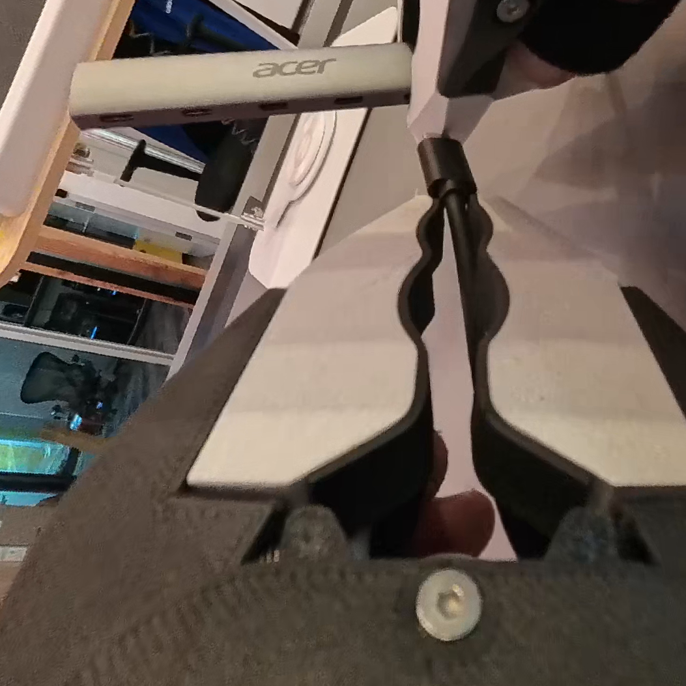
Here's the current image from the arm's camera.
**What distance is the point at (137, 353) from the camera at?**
Somewhere near 426.8 cm.

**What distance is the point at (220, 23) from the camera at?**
Somewhere near 178.7 cm.

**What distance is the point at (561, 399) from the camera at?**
Somewhere near 7.1 cm.

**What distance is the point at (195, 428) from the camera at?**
Somewhere near 7.9 cm.

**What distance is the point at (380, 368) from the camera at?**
Somewhere near 8.1 cm.

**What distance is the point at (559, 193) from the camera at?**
Somewhere near 16.1 cm.

